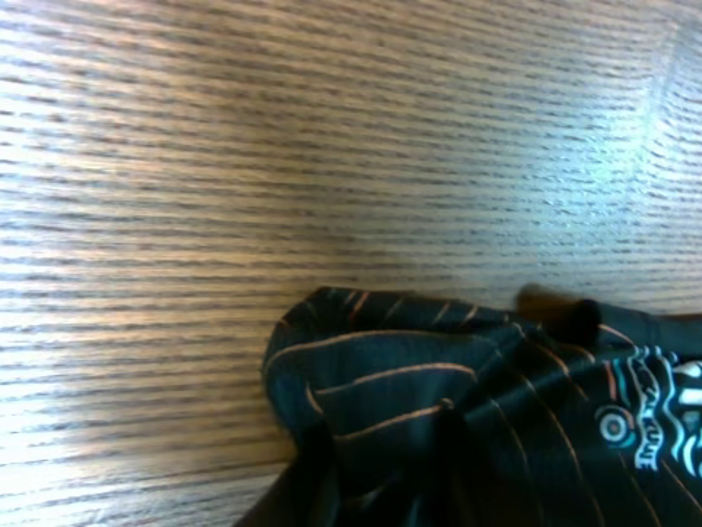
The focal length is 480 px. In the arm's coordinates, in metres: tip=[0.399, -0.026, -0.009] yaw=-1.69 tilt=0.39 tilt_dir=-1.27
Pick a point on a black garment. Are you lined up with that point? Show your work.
Black garment: at (576, 422)
Going straight down, the gripper lands at: (393, 432)
Error right in the picture ≈ 0.038 m
Error up in the picture ≈ -0.001 m
Picture right, in the arm's axes = (cos(yaw), sin(yaw)) = (cos(-1.69), sin(-1.69)) = (-0.119, -0.993)
Picture up, in the arm's axes = (-sin(yaw), cos(yaw)) = (0.993, -0.119)
Move = error right × picture right + error up × picture up = 0.038 × (-0.119, -0.993) + (-0.001) × (0.993, -0.119) = (-0.006, -0.038) m
Target = tip + move = (0.399, -0.026) + (-0.006, -0.038) = (0.393, -0.064) m
Length of the move = √((-0.006)² + (-0.038)²) = 0.038 m
Lined up (within 0.02 m)? 0.038 ≥ 0.02, so no
